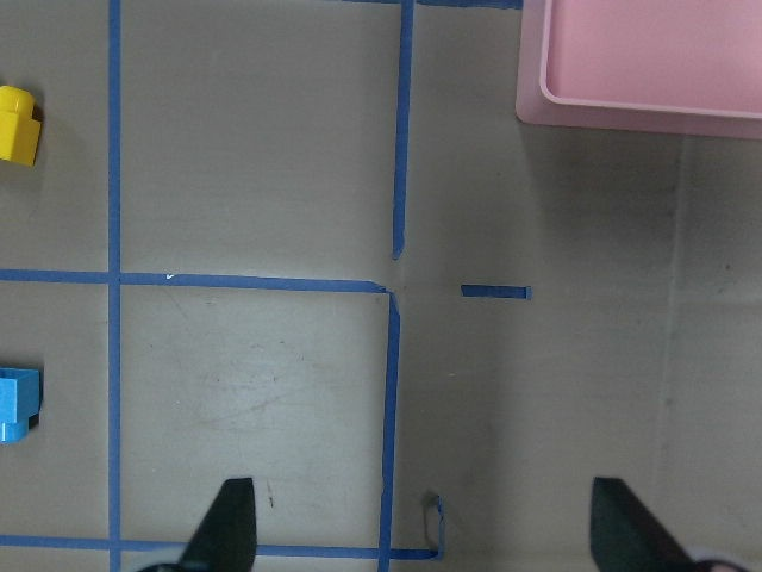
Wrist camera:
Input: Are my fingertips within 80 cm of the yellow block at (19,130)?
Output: yep
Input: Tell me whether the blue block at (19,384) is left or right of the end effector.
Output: left
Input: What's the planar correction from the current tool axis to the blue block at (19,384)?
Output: 0.314 m to the left and 0.054 m down
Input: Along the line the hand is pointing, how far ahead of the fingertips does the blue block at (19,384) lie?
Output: 0.285 m
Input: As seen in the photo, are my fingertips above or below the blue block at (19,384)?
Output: below
